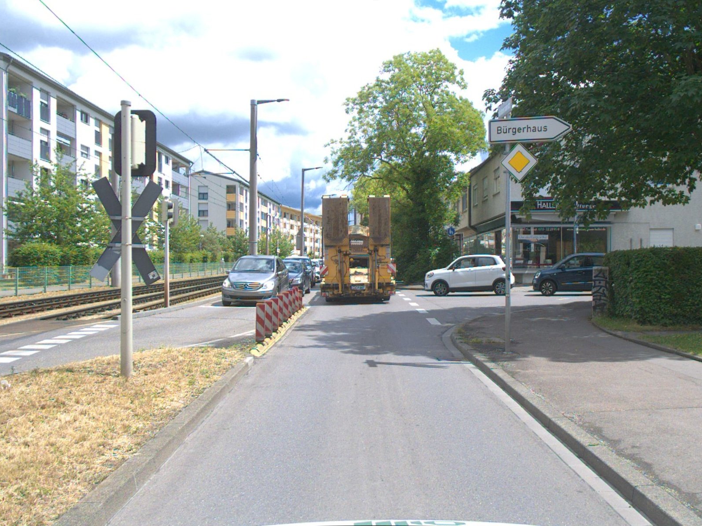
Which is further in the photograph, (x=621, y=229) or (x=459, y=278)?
(x=621, y=229)

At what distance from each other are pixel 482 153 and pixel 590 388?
3662 cm

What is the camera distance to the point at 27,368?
9.58 m

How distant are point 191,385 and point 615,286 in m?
10.3

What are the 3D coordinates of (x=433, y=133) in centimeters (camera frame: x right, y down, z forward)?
(434, -648, 3719)

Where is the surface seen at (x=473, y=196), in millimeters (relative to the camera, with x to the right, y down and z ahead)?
(7879, -4107, 45234)

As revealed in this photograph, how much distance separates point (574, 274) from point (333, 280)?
31.1ft

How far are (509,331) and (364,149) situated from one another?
2493cm

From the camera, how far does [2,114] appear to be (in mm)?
46851

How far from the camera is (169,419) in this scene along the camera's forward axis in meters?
6.25

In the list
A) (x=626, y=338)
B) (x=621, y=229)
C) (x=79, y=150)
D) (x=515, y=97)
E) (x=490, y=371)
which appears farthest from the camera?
(x=79, y=150)

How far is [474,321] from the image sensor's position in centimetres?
1593

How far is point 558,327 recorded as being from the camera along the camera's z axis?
14114 mm

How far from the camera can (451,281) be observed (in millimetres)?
28026

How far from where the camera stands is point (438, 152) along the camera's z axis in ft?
119

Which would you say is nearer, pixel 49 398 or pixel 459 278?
pixel 49 398

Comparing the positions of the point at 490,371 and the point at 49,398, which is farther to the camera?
the point at 490,371

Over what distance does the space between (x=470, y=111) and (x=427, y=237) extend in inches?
306

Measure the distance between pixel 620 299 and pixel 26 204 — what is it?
117 ft

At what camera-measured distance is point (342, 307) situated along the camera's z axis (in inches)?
899

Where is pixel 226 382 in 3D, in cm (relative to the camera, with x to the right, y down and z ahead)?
(-142, 130, 817)

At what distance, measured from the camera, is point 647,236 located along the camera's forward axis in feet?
114

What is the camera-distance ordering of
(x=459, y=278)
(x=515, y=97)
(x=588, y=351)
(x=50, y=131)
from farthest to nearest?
(x=50, y=131) → (x=459, y=278) → (x=515, y=97) → (x=588, y=351)
